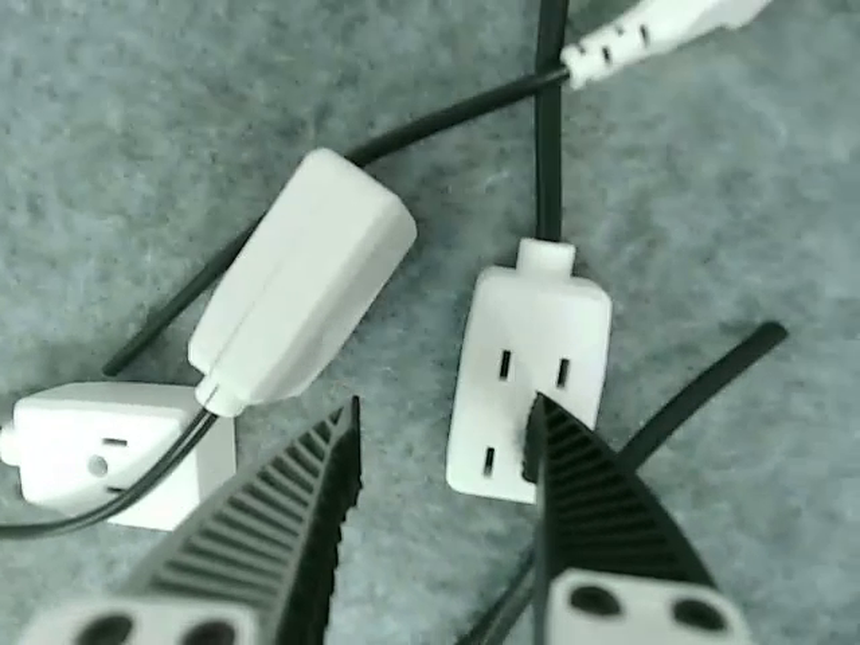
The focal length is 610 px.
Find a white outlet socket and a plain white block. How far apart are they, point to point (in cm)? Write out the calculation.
White outlet socket: pixel (527, 384), depth ≈ 12.2 cm
Plain white block: pixel (303, 294), depth ≈ 10.7 cm
Difference in the image plane ≈ 4.6 cm
Depth difference = 12.2 - 10.7 = 1.5 cm
Straight-line distance = sqrt(difference in the image plane^2 + depth difference^2) = sqrt(4.6^2 + 1.5^2) = 4.8 cm
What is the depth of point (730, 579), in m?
0.147
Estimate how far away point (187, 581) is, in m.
0.079
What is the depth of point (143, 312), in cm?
14.0
